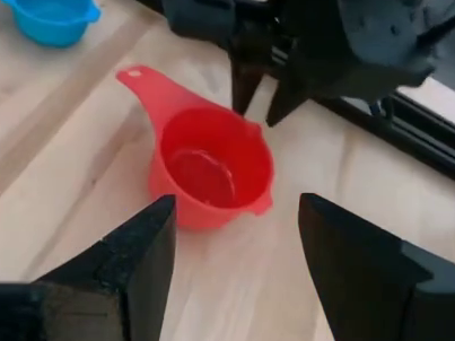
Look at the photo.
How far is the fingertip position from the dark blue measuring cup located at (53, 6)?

That's about 11.8 inches.

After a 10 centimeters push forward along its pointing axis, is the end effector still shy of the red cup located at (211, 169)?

yep

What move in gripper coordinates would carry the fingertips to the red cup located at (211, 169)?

Move the gripper 0.1 inches to the left, 2.6 inches down and 6.9 inches forward.

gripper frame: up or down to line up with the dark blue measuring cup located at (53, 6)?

Shift up.

